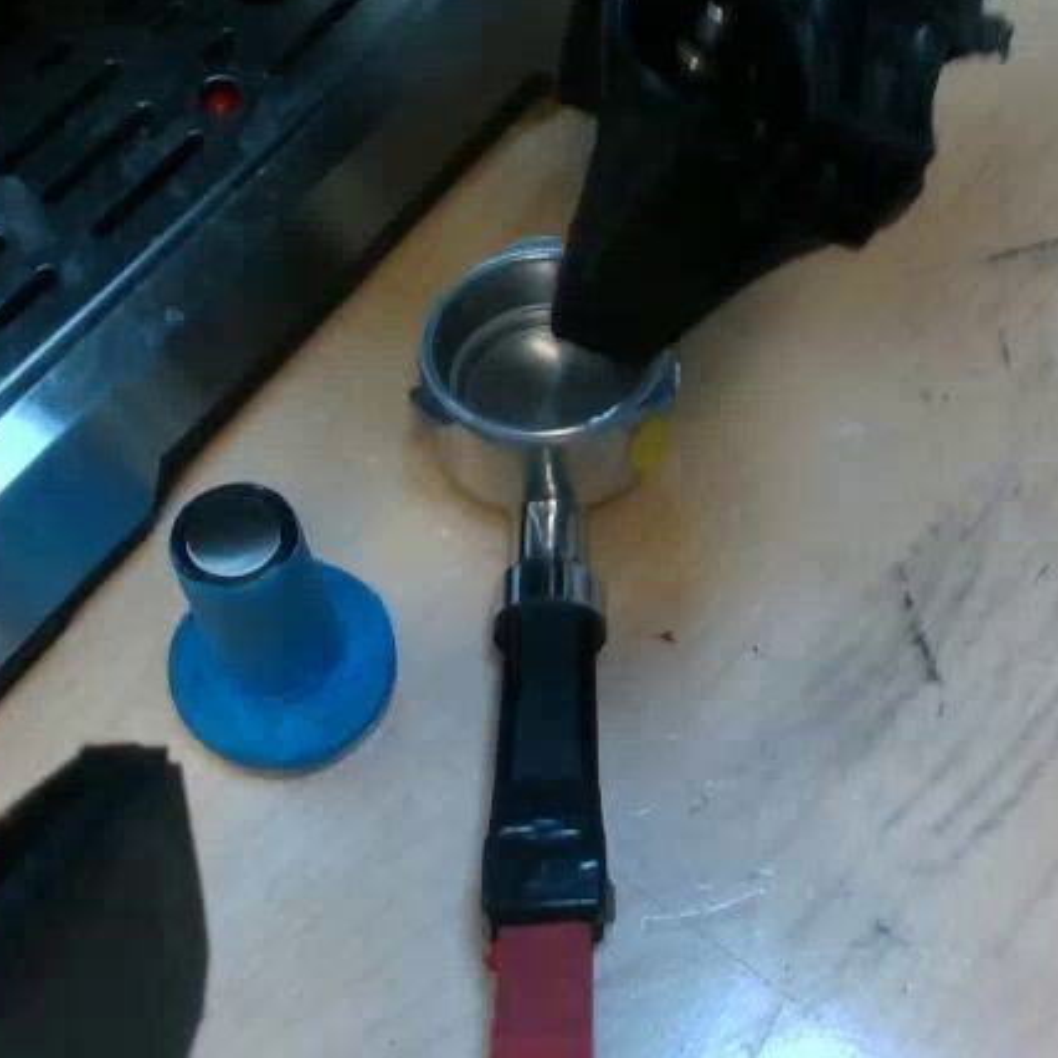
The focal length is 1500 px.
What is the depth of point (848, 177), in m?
0.200
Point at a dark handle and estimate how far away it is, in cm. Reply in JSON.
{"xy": [547, 711], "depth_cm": 32.3}
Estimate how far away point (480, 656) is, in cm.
35.5
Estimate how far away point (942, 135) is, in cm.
44.0
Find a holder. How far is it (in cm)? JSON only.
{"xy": [542, 574], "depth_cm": 34.0}
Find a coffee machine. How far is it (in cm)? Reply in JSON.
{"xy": [55, 192], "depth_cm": 34.9}
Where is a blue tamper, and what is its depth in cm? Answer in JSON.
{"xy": [279, 624], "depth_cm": 30.4}
